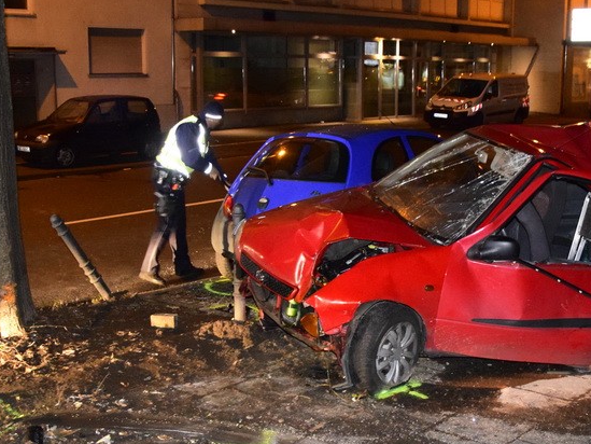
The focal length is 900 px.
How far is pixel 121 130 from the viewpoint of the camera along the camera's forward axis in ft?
73.3

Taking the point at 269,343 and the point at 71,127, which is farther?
the point at 71,127

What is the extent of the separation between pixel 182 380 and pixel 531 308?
103 inches

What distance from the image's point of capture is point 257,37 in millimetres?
33886

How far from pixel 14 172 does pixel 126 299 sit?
1877 mm

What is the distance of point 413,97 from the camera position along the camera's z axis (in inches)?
1660

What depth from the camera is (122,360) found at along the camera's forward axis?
7.12 m

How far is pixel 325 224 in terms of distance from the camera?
6.64m

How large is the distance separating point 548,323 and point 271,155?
400 cm

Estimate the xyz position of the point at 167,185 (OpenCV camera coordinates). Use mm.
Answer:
(-1359, -380, 9577)

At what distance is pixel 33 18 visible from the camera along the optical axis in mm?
26349

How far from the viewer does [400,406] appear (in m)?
6.35

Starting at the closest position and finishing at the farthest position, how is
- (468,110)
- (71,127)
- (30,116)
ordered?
1. (71,127)
2. (30,116)
3. (468,110)

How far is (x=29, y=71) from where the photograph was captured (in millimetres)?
26660

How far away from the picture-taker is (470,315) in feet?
21.3

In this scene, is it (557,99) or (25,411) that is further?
(557,99)

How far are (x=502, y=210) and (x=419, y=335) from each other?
3.55 ft

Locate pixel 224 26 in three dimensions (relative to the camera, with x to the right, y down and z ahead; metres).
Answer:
(-2.40, -6.56, 30.73)

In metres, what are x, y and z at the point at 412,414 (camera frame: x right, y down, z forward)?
(0.81, 1.33, 6.21)

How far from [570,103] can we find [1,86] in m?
46.3

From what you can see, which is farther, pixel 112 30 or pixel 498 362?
pixel 112 30

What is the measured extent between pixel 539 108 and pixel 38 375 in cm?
4659

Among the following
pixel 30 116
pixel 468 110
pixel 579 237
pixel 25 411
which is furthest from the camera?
pixel 468 110
